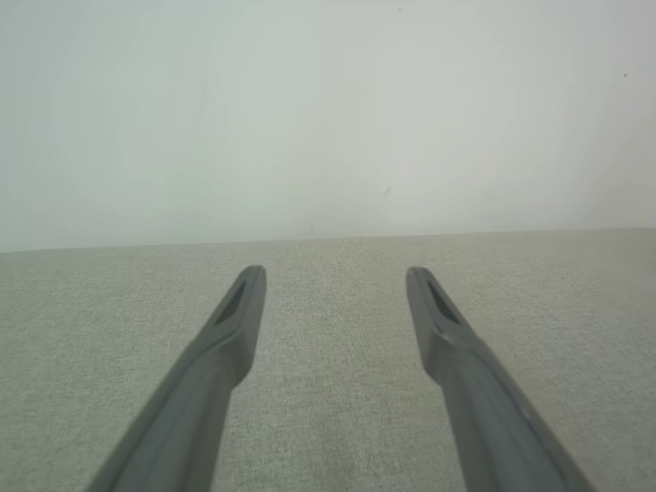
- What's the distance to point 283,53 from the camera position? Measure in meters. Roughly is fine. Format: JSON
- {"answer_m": 0.46}
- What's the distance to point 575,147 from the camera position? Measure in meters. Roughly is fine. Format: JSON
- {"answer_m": 0.61}
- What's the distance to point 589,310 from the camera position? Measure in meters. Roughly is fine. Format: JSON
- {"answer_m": 0.28}
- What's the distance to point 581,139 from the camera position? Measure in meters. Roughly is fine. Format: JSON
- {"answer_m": 0.60}
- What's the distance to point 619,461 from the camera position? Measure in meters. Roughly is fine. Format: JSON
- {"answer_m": 0.17}
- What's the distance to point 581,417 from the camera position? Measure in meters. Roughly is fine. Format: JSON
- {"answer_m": 0.19}
